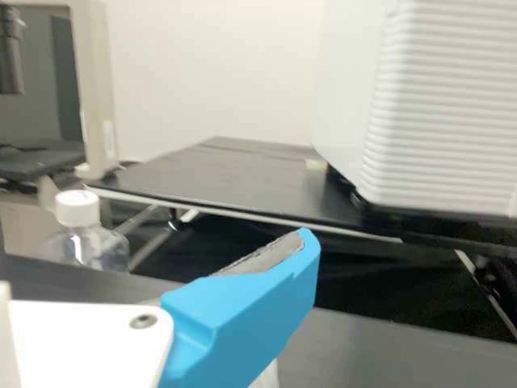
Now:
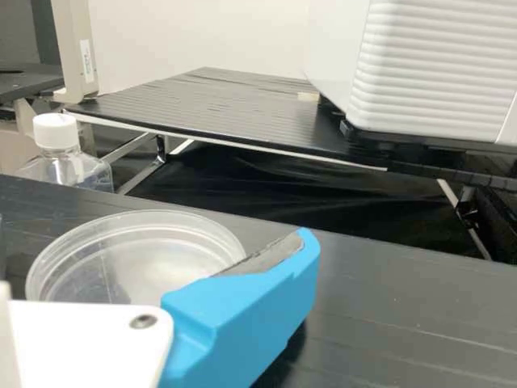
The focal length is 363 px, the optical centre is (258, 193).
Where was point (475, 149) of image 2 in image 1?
[486, 220]
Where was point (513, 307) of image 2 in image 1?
out of view
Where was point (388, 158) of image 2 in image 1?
[400, 228]
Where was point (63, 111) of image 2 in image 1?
[84, 186]
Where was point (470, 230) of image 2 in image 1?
[490, 297]
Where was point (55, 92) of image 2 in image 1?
[77, 168]
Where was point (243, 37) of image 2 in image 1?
[252, 109]
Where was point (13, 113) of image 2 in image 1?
[34, 188]
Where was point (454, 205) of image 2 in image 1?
[471, 271]
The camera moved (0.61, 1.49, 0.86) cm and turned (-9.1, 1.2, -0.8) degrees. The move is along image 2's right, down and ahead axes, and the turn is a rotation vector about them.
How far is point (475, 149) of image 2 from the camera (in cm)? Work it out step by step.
Match in image 1: (486, 220)
Lens distortion: small
With the camera's turn undone = (486, 220) rotated by (9.1, -1.2, 0.8) degrees = (476, 165)
Parallax in y = 165 − 149 = 16 px
Pixels from centre = 165 − 193 = -28 px
Depth = (focal length × move down − pixels from centre × move ahead) / parallax = (363 × 1.49 − (-28) × 0.86) / 16 = (540.87 − (-24.08)) / 16 = 564.95 / 16 = 35.3 cm
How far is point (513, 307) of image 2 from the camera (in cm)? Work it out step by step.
Match in image 1: out of view, so can't triangulate
Depth by eye ≈ 19.3 cm
